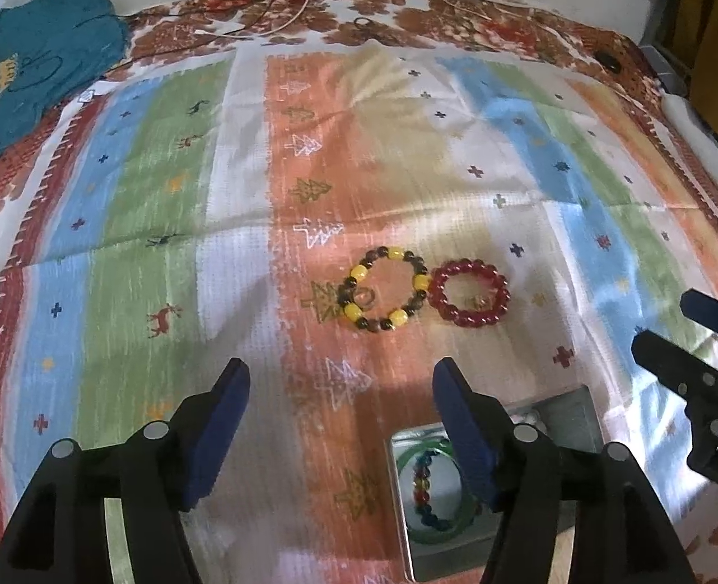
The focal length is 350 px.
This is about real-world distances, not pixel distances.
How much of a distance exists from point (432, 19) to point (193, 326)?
31.58 inches

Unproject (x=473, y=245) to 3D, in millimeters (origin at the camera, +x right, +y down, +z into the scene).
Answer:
(110, -44, 316)

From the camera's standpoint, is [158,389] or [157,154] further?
[157,154]

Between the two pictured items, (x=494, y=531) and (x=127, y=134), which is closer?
(x=494, y=531)

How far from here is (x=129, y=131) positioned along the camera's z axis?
36.4 cm

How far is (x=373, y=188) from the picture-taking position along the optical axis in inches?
13.22

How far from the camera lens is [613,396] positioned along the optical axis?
9.35 inches

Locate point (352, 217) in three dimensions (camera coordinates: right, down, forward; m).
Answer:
(-0.006, -0.069, 0.312)

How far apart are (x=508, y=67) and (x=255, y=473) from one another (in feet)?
2.54

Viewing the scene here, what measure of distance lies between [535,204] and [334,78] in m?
0.34

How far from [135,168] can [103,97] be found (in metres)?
0.29

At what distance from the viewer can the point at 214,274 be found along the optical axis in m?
0.27

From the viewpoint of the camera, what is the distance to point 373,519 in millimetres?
196

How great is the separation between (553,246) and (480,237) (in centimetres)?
8.4

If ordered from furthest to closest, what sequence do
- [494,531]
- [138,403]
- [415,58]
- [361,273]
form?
[415,58], [361,273], [138,403], [494,531]

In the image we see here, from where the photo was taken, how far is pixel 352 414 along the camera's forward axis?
0.23 metres

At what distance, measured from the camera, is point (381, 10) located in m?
0.59

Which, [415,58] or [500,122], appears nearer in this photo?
[500,122]

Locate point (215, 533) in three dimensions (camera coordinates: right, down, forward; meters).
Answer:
(-0.092, 0.162, 0.173)

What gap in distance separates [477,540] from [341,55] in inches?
26.09

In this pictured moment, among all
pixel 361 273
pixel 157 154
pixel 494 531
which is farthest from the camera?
pixel 157 154

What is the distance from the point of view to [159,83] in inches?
16.86

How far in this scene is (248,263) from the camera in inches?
10.84
